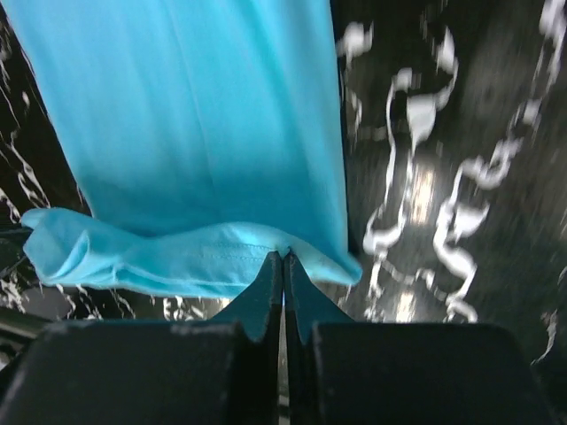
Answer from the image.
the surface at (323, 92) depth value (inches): 6.8
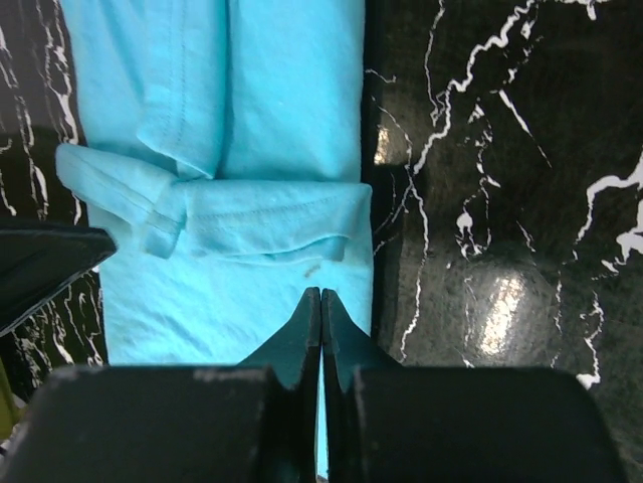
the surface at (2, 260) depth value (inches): 7.8
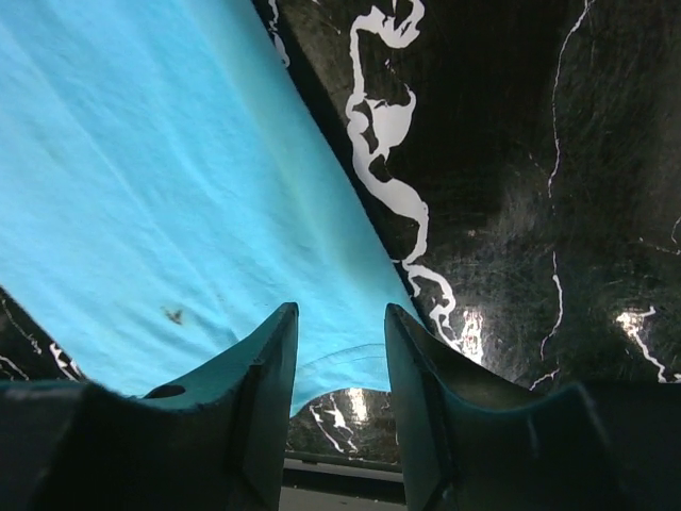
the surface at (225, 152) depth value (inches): 6.0
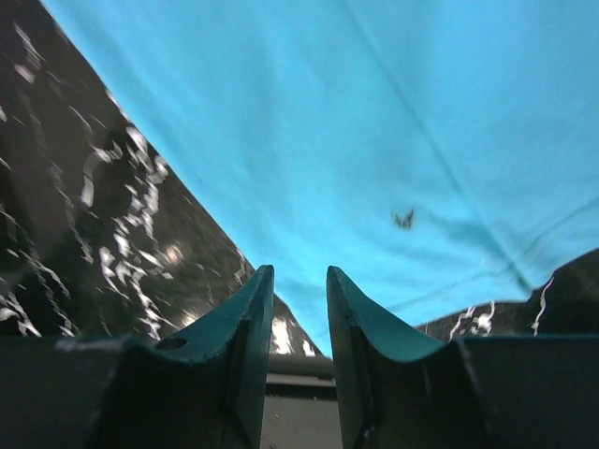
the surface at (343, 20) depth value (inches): 6.4
